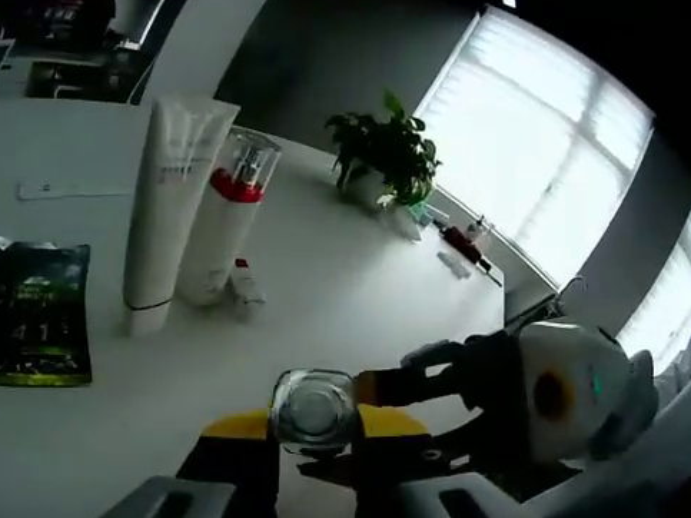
camera range to the spot at column 308, row 120 = 263.0 centimetres
camera range to the tall white tube at column 170, row 198 = 15.7 centimetres
camera range to the potted plant at column 388, row 153 = 86.5 centimetres
camera range to the spot at column 149, row 318 = 19.9 centimetres
camera range to the spot at column 288, row 468 = 18.0 centimetres
camera range to the spot at column 212, row 322 = 25.9 centimetres
depth of the spot at column 140, row 368 = 17.8 centimetres
straight-line distance the potted plant at column 388, row 153 to the spot at column 495, row 228 = 159.1 centimetres
